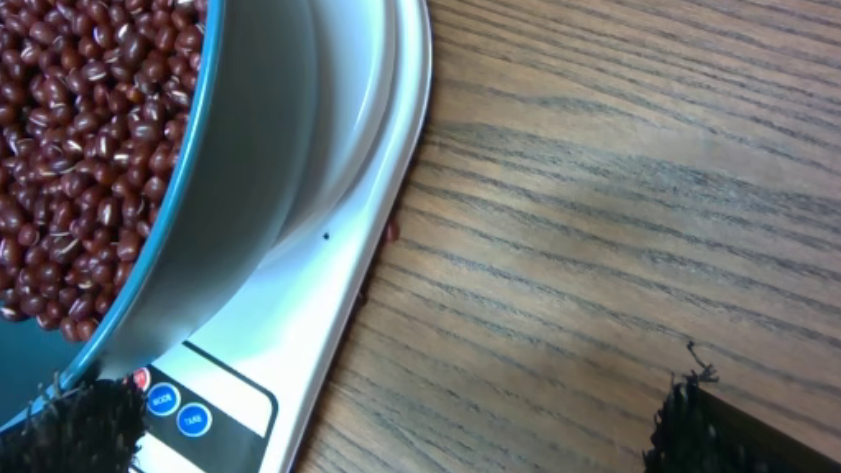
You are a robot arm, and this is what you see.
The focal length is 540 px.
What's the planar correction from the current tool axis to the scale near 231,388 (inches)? 2.2 in left; 2.0 in down
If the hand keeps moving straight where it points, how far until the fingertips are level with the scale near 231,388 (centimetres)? approximately 6.0 cm
